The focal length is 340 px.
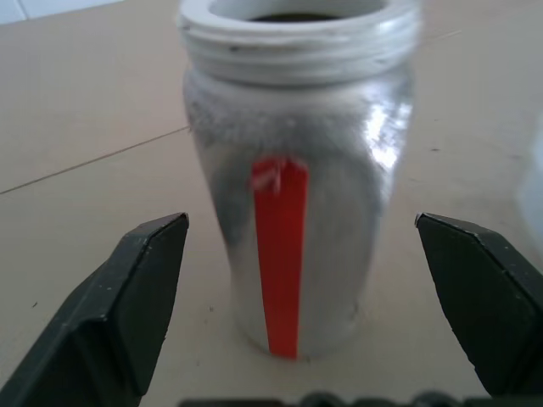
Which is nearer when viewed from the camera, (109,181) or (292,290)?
(292,290)

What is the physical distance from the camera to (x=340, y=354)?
0.376ft

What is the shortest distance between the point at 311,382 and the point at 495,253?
0.071 metres

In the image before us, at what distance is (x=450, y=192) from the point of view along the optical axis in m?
0.169

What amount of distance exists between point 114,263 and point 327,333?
0.072 m

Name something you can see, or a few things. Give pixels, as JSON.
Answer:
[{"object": "uncapped jar", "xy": [297, 170]}]

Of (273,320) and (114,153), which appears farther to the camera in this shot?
(114,153)

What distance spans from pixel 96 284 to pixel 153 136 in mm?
177

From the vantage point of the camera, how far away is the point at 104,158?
207mm

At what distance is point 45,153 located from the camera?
0.215 metres

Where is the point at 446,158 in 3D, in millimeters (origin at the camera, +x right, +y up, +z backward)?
(100, 26, -189)

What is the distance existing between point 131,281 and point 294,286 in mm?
41

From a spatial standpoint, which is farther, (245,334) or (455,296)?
(245,334)

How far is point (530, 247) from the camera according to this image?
5.58 inches

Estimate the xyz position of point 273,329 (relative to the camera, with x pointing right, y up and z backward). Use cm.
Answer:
(0.1, -3.9, -10.3)

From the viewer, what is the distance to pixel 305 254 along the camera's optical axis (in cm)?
7.8

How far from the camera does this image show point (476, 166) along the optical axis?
0.183m

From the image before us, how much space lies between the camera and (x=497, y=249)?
0.233 feet
